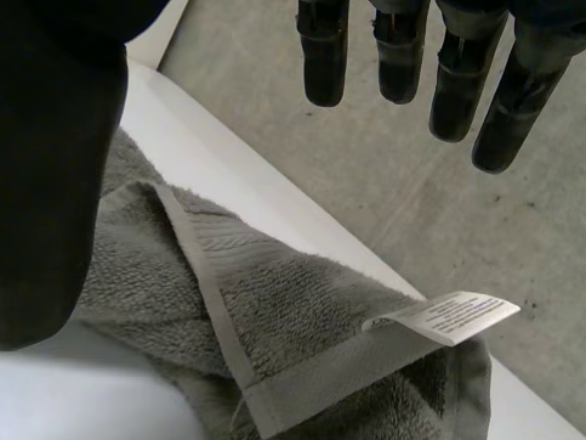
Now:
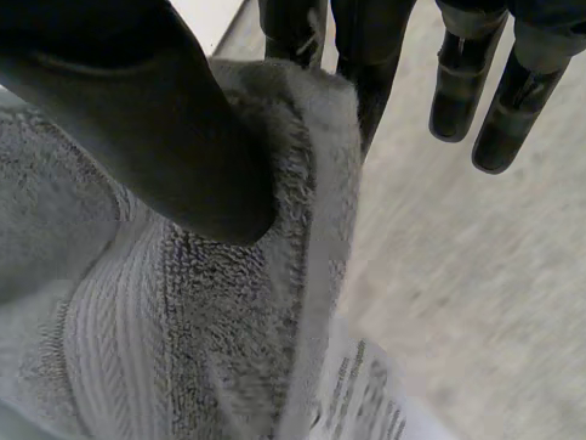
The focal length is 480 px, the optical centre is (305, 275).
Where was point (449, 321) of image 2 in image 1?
[538, 227]
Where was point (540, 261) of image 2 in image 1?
out of view
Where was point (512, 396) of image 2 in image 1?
out of view
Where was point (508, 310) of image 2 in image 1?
out of view
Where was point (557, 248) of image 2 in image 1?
out of view
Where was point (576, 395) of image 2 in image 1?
out of view
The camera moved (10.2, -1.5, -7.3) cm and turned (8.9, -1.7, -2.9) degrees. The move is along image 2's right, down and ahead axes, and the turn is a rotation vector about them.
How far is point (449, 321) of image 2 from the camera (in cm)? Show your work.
In image 1: (538, 227)
Lens distortion: small
Corrected for the turn = (538, 227) rotated by (-8.9, 1.7, 2.9) degrees = (556, 314)
Parallax in x = 556 - 449 = 107 px
Pixels from centre = 556 - 305 = 251 px
Depth = (focal length * move right - pixels from centre * move ahead) / parallax = (480 * 10.2 - 251 * (-7.3)) / 107 = (4896 - (-1832.3)) / 107 = 6728.3 / 107 = 62.9 cm
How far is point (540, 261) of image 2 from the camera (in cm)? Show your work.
In image 1: out of view, so can't triangulate
Estimated depth ≈ 57.2 cm
